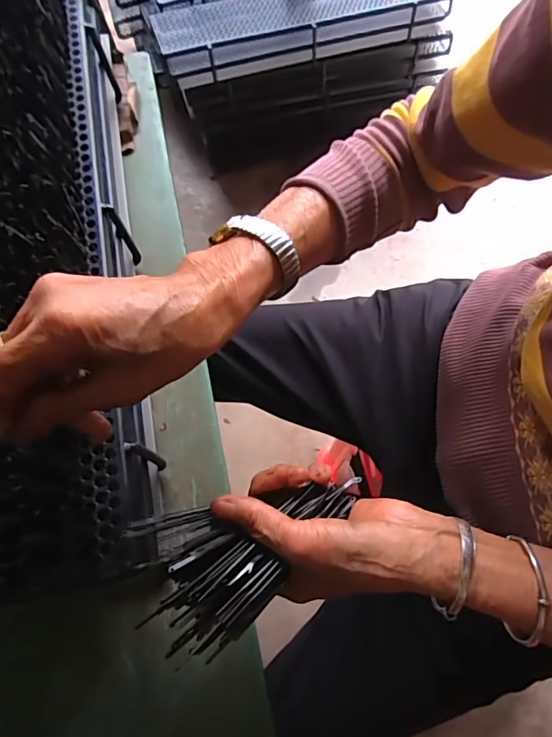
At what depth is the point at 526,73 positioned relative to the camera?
24.9 cm

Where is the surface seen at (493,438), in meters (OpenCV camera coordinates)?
(0.172, 0.057, 0.356)

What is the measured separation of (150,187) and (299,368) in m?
0.255

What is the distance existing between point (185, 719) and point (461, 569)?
26.1 cm

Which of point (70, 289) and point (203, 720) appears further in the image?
point (203, 720)

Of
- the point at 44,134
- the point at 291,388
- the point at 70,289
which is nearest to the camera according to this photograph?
the point at 70,289

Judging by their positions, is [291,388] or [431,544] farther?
[291,388]

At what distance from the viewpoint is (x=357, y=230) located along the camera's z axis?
0.345 metres

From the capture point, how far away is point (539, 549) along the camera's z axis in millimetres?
276

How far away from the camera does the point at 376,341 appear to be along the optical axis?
1.699 feet

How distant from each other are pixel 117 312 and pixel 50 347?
0.109 ft

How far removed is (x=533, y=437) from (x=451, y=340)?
0.469 feet

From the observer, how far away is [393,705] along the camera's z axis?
1.391ft

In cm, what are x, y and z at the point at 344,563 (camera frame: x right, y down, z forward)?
(4.0, 11.0, 25.5)

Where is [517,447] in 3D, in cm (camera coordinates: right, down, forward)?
(18.1, 6.1, 33.4)

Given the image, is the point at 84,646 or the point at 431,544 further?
the point at 84,646

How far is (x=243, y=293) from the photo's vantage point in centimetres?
28.2

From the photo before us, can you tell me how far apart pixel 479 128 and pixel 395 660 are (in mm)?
461

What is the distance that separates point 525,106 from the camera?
0.263 meters

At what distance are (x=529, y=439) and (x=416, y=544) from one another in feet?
0.438

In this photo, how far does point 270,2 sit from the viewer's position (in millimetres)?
1109

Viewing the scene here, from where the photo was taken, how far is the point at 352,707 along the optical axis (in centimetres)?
42.8

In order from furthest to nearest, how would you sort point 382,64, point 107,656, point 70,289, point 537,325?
point 382,64
point 107,656
point 537,325
point 70,289
